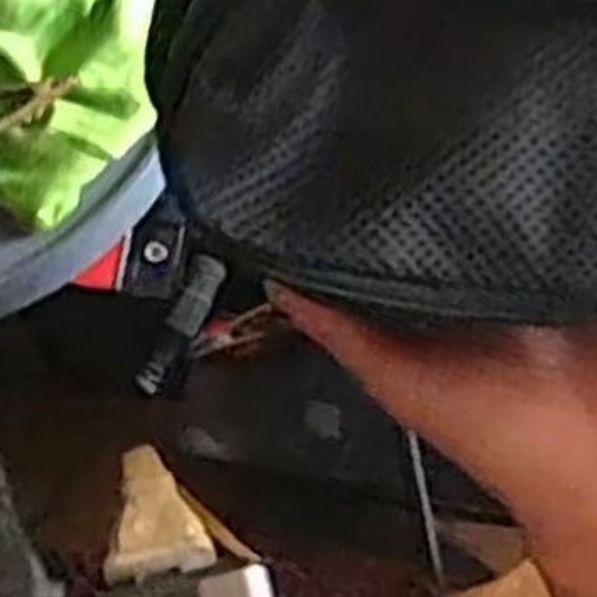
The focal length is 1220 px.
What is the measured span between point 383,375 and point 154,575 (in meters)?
0.096

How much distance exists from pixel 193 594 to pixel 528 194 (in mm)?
143

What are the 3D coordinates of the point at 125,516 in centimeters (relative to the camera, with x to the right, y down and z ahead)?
(-5.1, 6.4, 36.2)

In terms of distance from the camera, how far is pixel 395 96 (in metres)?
0.355

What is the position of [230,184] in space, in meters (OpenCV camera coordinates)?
(-0.018, -0.030, 0.317)

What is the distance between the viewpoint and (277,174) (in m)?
0.321

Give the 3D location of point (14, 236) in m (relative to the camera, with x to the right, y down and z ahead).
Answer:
(-0.123, -0.027, 0.521)

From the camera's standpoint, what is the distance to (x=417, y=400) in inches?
15.33

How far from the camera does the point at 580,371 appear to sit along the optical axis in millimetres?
390

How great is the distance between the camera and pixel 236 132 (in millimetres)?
317

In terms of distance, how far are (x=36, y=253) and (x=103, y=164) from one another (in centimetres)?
4.8

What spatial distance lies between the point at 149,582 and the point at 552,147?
164 millimetres

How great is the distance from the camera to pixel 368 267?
32.6cm

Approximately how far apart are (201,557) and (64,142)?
0.737ft

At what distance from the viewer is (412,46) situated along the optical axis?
1.140 feet

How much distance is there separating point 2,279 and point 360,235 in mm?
239

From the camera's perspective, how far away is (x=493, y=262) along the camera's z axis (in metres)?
0.333

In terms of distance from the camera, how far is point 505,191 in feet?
1.096
